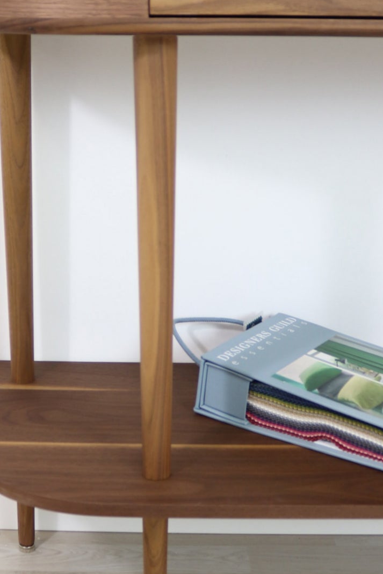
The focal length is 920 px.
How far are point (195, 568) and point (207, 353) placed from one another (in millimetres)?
329

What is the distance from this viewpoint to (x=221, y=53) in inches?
47.3

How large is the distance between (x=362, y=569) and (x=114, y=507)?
0.49m

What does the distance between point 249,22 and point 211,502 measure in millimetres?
497

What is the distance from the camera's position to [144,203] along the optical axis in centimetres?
91

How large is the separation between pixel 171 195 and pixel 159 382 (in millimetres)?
198

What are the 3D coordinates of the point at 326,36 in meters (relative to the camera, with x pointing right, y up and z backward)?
(0.15, 0.28, -1.01)

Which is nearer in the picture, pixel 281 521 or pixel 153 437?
pixel 153 437

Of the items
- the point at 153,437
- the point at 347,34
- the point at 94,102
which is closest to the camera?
the point at 347,34

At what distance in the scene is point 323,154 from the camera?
126 cm

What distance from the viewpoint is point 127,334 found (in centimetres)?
132

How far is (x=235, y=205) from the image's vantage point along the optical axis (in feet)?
4.17

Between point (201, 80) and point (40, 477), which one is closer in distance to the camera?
point (40, 477)

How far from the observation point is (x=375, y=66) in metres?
1.23

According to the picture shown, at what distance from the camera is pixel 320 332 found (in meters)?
1.26

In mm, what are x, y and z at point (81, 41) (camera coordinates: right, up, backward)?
(-144, 324, -1189)

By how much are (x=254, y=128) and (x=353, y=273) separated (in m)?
0.25

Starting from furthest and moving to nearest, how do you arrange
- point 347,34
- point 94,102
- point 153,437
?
point 94,102 > point 153,437 > point 347,34

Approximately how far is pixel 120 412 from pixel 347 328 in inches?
14.5

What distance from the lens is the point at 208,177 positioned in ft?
4.12

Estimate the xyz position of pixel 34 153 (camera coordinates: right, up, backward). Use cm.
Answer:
(-21, 18, -122)

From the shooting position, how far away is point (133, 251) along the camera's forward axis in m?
1.28

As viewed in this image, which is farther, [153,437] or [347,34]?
[153,437]
